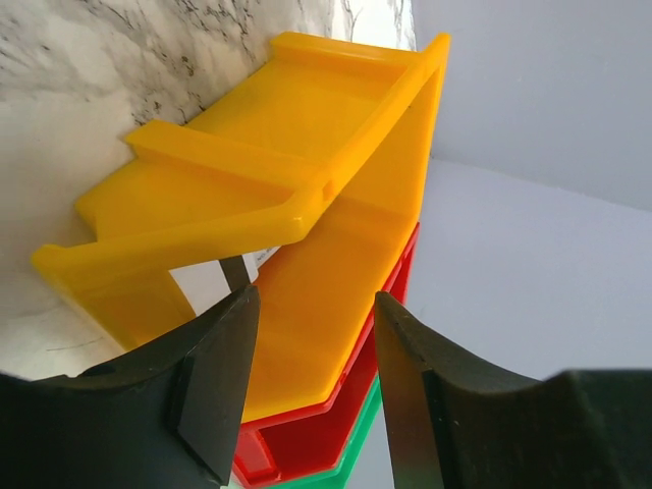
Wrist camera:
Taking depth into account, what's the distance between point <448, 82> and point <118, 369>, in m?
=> Roughly 0.481 m.
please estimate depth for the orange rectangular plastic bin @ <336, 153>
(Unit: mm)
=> Roughly 119 mm.
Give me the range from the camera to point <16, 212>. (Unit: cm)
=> Roughly 11.1 cm.
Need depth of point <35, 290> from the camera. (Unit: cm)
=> Roughly 12.3 cm.
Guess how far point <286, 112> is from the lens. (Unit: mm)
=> Roughly 155 mm.
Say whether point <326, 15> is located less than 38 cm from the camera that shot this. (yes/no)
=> Yes.
